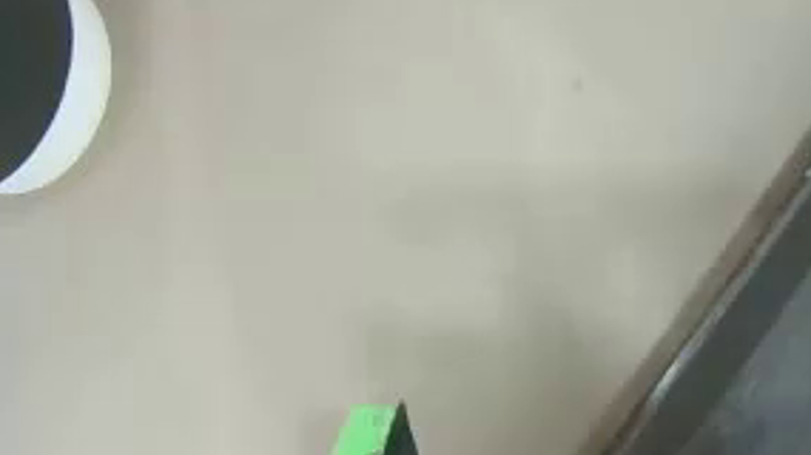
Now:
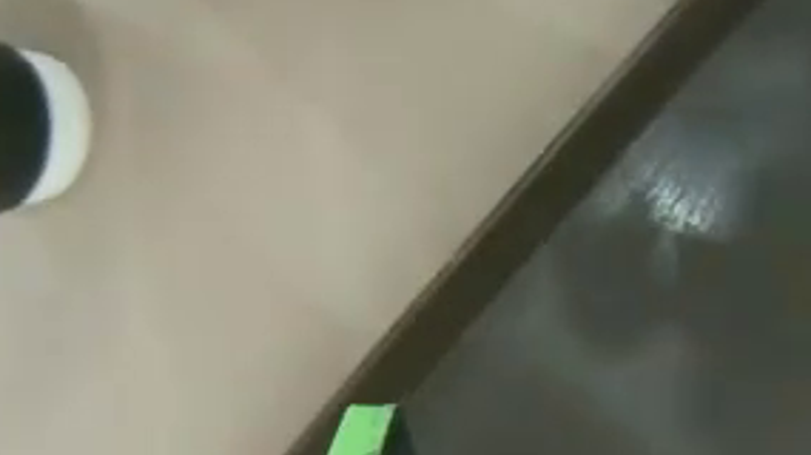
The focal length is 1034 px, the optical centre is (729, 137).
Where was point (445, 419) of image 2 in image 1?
[759, 454]
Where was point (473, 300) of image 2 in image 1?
[802, 256]
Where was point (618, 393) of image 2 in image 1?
out of view
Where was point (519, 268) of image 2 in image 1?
out of view
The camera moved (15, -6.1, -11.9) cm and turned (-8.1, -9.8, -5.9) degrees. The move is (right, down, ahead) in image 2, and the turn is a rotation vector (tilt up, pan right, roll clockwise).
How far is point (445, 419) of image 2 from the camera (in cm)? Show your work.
Match in image 1: (759, 454)
Lens distortion: too large to triangulate
Estimated depth ≈ 36.9 cm
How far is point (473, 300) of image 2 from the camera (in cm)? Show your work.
Match in image 1: (802, 256)
Lens distortion: small
Without the rotation = (802, 256) rotated by (8.1, 9.8, 5.9) degrees = (977, 127)
Parallax in x = 977 - 473 = 504 px
Pixels from centre = 977 - 729 = 248 px
Depth = (focal length · move right - pixels from centre · move ahead) / parallax = (1034 · 15 - 248 · (-11.9)) / 504 = (15510 - (-2951.2)) / 504 = 18461.2 / 504 = 36.6 cm
